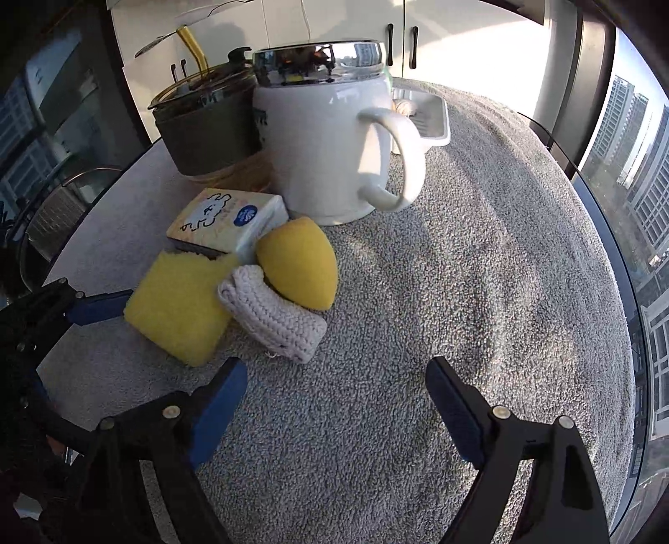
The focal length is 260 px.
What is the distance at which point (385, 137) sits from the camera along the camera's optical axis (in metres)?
0.129

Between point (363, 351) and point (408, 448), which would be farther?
point (363, 351)

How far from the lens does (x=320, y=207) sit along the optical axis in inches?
6.22

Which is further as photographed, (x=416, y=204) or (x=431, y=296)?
(x=416, y=204)

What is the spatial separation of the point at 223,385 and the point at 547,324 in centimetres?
18.3

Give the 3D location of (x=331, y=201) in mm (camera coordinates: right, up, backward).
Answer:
(-2, 56, -153)

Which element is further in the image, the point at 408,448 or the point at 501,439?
the point at 408,448

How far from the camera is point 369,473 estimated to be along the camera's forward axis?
0.095 m

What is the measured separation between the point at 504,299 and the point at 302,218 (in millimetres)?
131

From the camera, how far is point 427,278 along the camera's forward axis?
0.483 feet

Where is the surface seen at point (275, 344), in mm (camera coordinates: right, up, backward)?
(-28, -25, -115)

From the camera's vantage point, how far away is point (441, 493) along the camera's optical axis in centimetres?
8.5

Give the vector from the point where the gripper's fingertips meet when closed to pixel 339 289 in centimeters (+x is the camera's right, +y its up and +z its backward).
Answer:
(0.1, 3.7, -1.8)

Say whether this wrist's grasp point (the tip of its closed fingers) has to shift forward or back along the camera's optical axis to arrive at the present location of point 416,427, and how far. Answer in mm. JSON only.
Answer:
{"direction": "back", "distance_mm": 24}

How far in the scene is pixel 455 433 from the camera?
0.076 meters

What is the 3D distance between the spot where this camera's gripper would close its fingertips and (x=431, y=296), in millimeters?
65

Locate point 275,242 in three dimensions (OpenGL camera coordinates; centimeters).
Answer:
(-2.9, 2.4, -12.2)

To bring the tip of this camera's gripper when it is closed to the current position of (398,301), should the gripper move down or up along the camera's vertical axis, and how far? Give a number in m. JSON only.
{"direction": "up", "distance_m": 0.030}

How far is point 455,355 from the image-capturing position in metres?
0.123

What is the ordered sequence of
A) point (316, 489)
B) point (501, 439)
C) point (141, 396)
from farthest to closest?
1. point (141, 396)
2. point (316, 489)
3. point (501, 439)

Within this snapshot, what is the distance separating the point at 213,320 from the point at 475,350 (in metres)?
0.139

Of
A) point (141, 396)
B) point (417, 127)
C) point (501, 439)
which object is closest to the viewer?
point (501, 439)

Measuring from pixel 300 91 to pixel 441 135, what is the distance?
160 mm

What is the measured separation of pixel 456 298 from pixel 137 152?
1.451m

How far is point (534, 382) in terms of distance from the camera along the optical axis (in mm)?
107

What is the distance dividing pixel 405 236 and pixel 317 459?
0.141 metres

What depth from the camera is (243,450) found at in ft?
0.337
